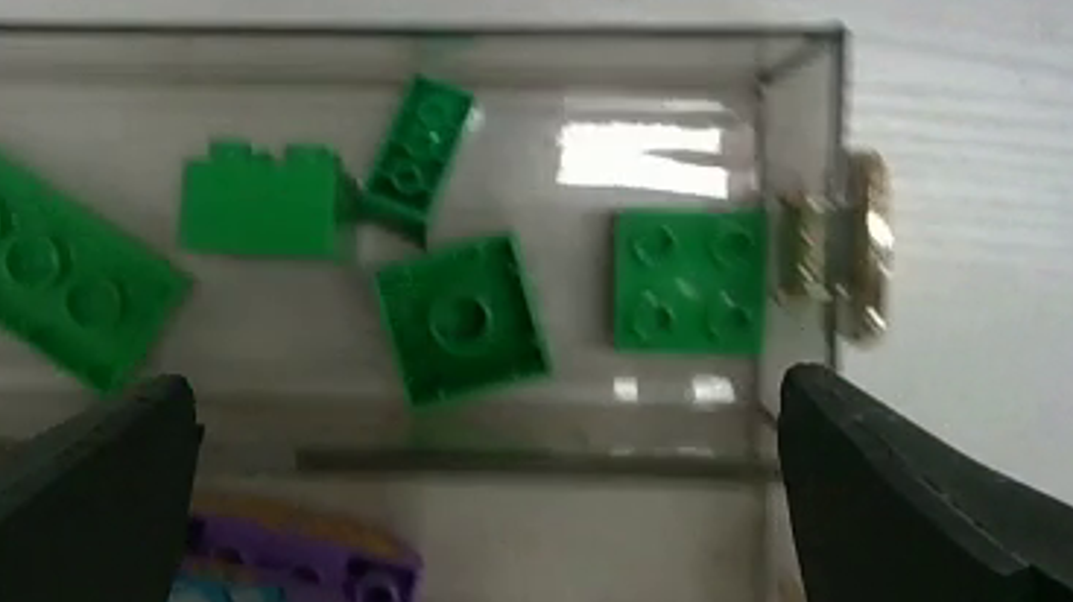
With x increasing to the right across the image, is the x-coordinate of the dark green lego at 685,267 less than that of the green brick at 249,206?
no
If a pan meant to centre the green brick at 249,206 went the wrong way, which edge of the view would the green brick at 249,206 drift toward, left or right?
left
